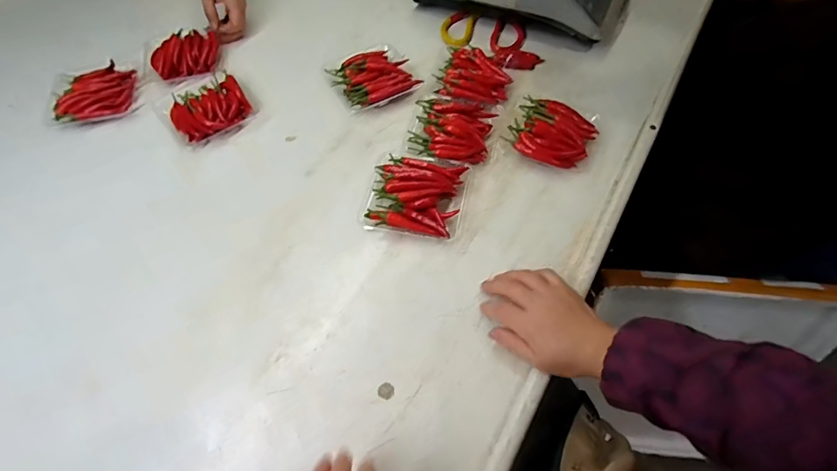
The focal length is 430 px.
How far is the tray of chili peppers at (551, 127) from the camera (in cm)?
60.1
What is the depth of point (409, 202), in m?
0.530
